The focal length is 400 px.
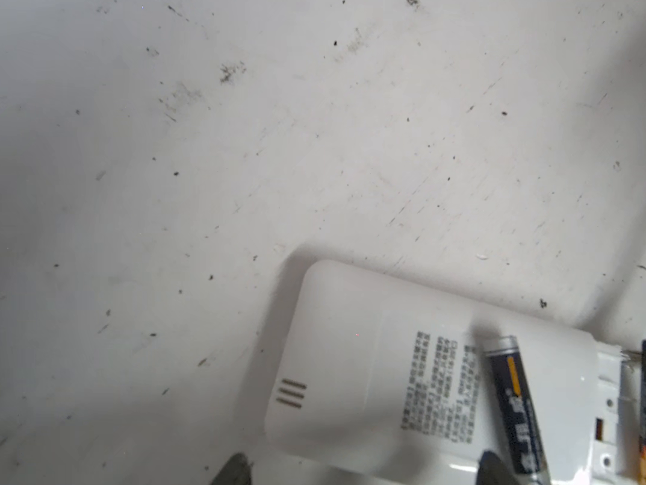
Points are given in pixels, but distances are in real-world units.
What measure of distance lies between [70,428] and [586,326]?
0.169 metres

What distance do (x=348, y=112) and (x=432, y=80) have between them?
3.8 centimetres

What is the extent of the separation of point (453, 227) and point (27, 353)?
14.2 cm

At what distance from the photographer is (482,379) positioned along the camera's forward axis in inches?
4.63

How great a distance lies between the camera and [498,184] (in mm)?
149

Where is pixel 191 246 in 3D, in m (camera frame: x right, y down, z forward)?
(-0.043, 0.001, 0.142)

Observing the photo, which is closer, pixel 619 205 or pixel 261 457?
pixel 261 457

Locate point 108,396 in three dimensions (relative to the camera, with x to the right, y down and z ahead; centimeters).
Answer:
(-6.4, 4.3, 13.0)

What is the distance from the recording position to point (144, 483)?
0.124 metres

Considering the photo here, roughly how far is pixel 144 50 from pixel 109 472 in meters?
0.137

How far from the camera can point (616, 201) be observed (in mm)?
148

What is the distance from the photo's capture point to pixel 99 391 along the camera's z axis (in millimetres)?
131

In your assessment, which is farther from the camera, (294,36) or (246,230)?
(294,36)

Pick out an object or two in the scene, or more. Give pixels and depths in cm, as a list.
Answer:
- loose battery [515,412]: 11.1 cm
- counter [349,105]: 15.7 cm
- white remote [349,375]: 11.8 cm

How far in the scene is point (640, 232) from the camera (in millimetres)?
145

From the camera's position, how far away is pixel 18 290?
0.454 ft

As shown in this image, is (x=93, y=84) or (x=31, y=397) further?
(x=93, y=84)

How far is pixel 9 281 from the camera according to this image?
139 millimetres
